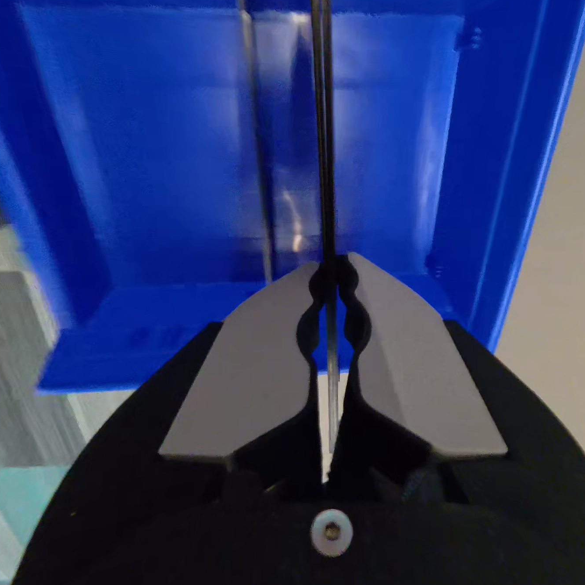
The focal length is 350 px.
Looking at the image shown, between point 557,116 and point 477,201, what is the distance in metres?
0.070

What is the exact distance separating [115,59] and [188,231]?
0.115 metres

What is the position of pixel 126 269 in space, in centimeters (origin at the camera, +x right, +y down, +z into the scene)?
(-12.9, -1.9, 30.4)

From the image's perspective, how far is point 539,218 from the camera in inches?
10.84

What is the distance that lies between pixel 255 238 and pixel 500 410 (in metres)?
0.243

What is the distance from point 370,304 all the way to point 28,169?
233 millimetres

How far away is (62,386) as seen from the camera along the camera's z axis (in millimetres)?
229

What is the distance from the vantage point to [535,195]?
0.548 feet

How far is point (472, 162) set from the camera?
21.9 cm

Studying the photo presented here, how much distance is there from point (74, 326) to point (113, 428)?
22.8 centimetres

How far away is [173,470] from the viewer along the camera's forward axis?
0.214 ft

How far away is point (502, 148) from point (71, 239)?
0.939 feet

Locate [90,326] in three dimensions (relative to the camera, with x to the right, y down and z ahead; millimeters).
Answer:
(-140, 24, 273)

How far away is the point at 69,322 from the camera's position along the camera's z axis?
0.884 feet

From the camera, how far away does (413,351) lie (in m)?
0.082

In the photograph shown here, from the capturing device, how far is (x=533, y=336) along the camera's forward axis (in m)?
0.336

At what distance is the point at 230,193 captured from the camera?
10.74 inches

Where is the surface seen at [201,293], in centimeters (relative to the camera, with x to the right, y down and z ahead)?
(-7.0, 0.0, 30.1)
